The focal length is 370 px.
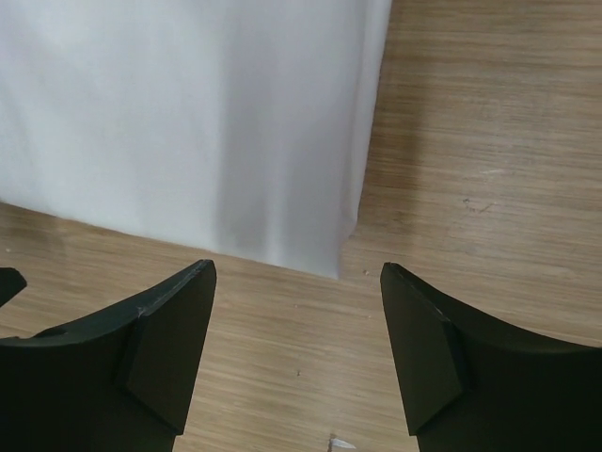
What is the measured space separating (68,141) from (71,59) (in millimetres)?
35

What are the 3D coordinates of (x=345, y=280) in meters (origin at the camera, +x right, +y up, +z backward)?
(0.023, -0.029, -0.193)

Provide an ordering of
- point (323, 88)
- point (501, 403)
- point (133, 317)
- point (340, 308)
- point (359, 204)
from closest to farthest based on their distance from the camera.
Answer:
point (501, 403) → point (133, 317) → point (323, 88) → point (359, 204) → point (340, 308)

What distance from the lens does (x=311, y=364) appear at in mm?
220

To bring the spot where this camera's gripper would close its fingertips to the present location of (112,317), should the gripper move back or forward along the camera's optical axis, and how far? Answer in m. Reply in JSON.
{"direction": "back", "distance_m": 0.064}

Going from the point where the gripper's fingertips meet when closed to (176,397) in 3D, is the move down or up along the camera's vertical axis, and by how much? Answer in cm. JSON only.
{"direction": "down", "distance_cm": 3.2}

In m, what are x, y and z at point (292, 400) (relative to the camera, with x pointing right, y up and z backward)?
(-0.007, -0.112, -0.235)

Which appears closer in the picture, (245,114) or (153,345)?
(153,345)

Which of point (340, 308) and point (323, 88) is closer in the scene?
point (323, 88)

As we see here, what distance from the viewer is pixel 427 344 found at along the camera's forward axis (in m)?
0.10

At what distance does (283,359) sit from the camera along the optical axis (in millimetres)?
223

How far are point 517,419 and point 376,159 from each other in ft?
0.41

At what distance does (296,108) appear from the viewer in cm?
14.3

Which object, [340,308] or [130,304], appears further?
[340,308]

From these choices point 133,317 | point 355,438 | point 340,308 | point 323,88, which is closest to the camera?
point 133,317

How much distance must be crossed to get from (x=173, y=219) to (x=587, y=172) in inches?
6.98

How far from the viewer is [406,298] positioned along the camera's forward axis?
11.6 cm

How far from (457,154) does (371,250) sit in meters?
0.06

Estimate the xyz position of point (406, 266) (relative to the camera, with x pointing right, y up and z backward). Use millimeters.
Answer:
(52, -20, -183)

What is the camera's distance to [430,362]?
94mm

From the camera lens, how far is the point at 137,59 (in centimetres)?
14.6

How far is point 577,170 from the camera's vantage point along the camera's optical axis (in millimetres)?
150

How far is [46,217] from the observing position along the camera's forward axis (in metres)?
0.22

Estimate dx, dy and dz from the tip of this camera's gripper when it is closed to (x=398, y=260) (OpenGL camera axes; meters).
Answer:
(0.050, 0.001, -0.033)

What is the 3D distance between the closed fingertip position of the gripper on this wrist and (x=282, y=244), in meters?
0.02

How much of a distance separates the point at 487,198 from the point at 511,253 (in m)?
0.03
